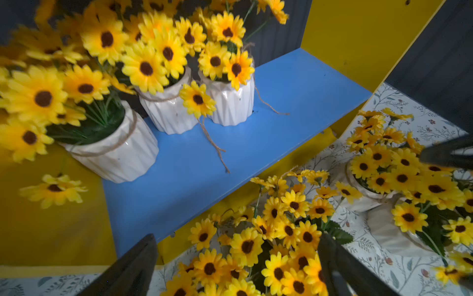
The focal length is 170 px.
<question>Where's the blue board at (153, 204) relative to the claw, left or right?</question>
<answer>Left</answer>
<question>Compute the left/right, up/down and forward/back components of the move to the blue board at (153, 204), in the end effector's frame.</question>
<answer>114 millimetres left, 79 millimetres down, 108 millimetres forward</answer>
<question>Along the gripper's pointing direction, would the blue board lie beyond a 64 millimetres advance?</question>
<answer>Yep</answer>
